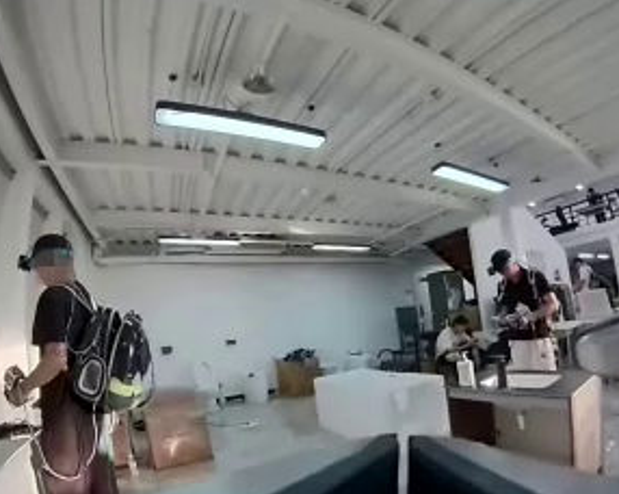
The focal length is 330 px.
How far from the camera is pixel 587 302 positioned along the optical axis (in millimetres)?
3533

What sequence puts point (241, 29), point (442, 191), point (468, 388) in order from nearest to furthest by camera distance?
point (468, 388), point (241, 29), point (442, 191)

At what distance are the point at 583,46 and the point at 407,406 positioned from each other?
3452 mm

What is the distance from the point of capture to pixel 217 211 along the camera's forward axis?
5.20 m

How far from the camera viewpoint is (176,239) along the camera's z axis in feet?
17.14

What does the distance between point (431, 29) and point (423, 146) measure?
1.63 meters

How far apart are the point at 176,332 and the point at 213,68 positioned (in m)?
4.38

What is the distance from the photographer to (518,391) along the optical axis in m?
1.40

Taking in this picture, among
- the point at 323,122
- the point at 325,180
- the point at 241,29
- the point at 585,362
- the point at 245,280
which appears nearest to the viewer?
the point at 585,362

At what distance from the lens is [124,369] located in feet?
4.59

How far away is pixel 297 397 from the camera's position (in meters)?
5.80

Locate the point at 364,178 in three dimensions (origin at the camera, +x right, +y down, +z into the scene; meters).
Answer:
(0.688, -0.891, 4.188)

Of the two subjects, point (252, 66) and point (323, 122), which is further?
point (323, 122)

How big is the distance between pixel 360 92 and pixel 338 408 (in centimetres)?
325.3

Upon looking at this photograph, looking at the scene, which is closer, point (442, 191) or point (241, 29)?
point (241, 29)

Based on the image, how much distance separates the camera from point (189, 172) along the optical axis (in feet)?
11.05

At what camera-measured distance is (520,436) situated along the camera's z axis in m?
1.67

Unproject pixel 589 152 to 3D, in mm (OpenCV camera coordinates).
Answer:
(3568, -1365, 3226)

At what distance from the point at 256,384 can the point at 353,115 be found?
486.1 centimetres

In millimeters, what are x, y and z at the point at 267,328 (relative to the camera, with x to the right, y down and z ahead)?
(-778, 1428, 5860)

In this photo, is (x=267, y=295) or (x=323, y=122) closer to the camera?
(x=323, y=122)

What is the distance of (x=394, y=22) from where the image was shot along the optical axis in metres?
1.88

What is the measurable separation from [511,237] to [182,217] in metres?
5.23
